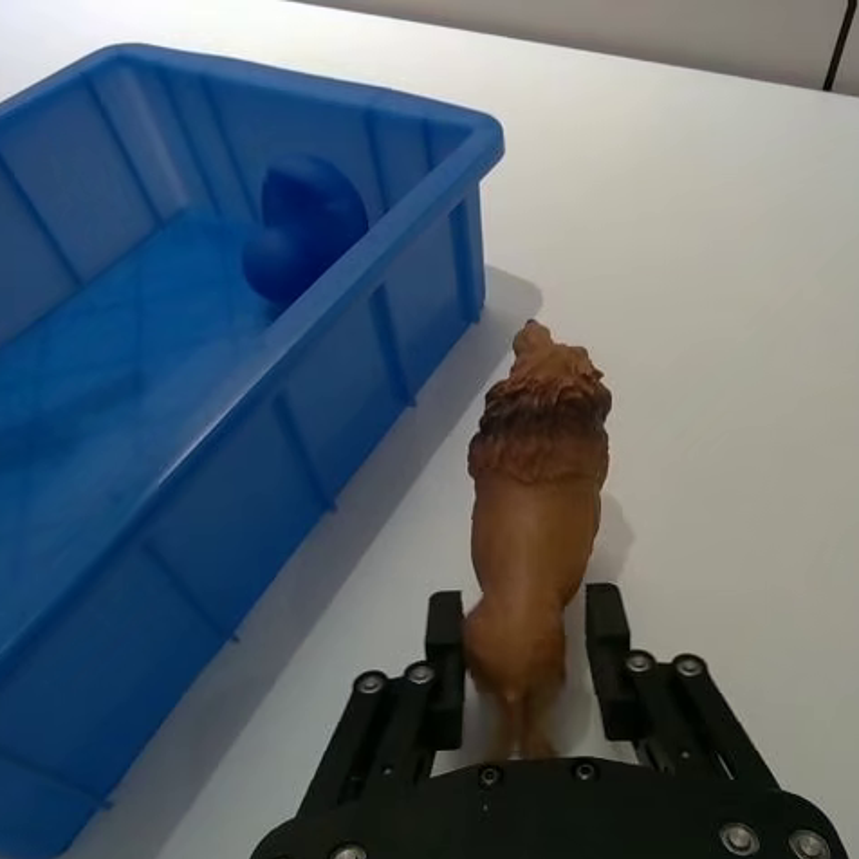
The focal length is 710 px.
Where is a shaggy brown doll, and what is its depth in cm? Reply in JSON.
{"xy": [536, 488], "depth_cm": 16.6}
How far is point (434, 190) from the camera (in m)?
0.207
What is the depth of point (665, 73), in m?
0.394
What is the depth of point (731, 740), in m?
0.127
